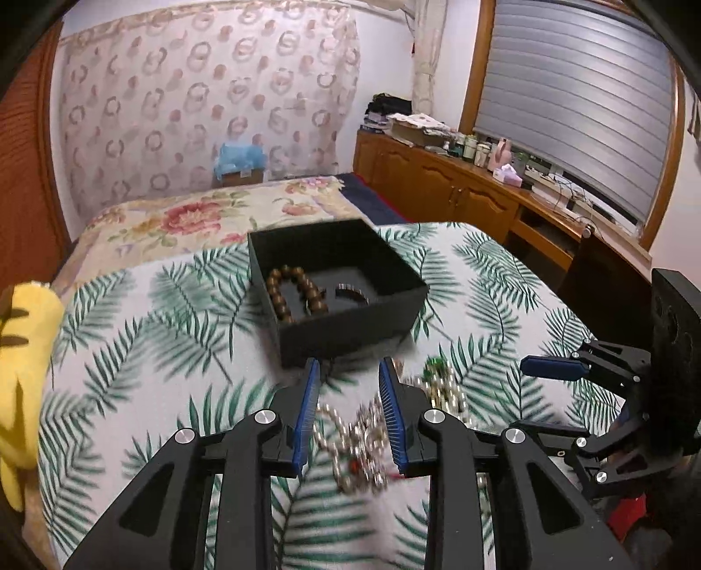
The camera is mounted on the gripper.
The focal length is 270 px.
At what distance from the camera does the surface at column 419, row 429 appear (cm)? 7.5 centimetres
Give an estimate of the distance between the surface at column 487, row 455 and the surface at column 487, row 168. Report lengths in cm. 177.7 centimetres
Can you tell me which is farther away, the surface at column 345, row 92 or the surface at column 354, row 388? the surface at column 345, row 92
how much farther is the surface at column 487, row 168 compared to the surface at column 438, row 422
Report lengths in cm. 131.2 centimetres
